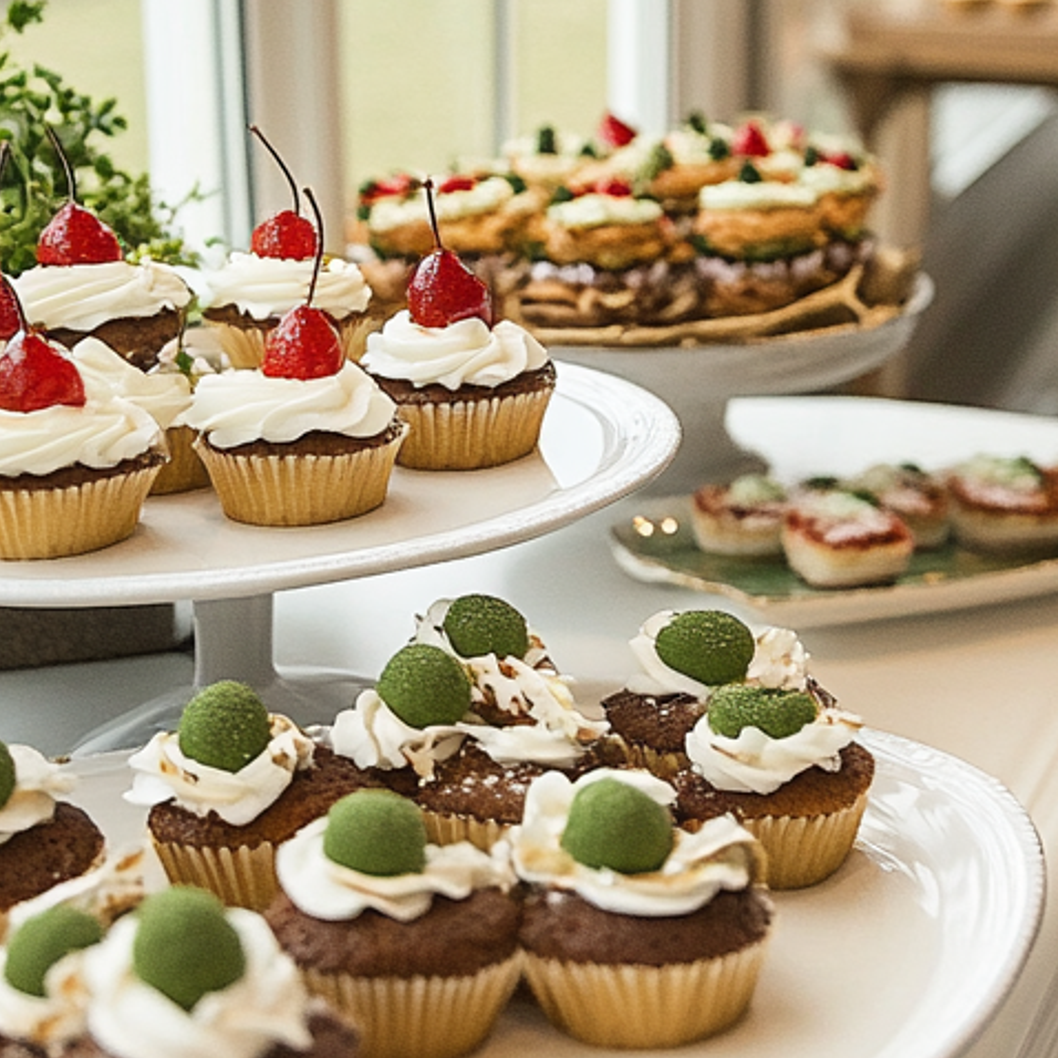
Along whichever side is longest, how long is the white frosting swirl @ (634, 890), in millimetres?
65 mm, roughly.
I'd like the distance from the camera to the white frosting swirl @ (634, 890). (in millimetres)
Roughly 848 mm from the viewpoint.
